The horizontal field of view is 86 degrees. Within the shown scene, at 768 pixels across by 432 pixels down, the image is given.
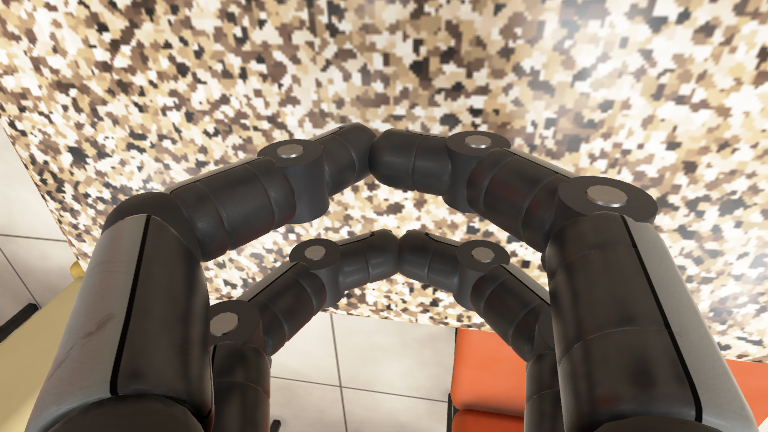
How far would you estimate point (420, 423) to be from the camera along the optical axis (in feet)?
5.304

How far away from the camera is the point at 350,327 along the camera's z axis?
137.1 cm

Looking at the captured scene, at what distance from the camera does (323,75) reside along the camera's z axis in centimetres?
16.0

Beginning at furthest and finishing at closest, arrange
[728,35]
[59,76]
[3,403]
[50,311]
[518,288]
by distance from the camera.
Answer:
[50,311] → [3,403] → [59,76] → [728,35] → [518,288]

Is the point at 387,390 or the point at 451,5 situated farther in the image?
the point at 387,390

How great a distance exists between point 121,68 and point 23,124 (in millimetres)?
71

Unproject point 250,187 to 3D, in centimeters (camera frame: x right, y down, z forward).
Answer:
(-2.9, -0.6, 8.9)

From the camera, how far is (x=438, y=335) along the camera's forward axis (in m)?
1.319

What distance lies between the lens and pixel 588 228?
7.0cm

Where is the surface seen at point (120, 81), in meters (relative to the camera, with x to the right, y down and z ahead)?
(-0.113, -0.058, 0.177)

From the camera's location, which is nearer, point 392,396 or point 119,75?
point 119,75

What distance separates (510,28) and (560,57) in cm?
2.0

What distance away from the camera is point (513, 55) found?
0.145m

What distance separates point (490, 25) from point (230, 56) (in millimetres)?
99

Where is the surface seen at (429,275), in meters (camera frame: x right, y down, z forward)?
(0.014, 0.018, 0.127)

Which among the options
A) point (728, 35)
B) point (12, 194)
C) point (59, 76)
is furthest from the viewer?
point (12, 194)

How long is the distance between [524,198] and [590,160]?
0.305 ft

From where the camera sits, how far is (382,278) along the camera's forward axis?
0.437 feet

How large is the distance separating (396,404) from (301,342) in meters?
0.449

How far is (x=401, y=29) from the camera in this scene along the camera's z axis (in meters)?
0.146

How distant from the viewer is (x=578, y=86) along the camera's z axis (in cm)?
14.7

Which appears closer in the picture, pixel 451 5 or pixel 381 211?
pixel 451 5

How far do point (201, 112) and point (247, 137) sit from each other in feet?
0.071
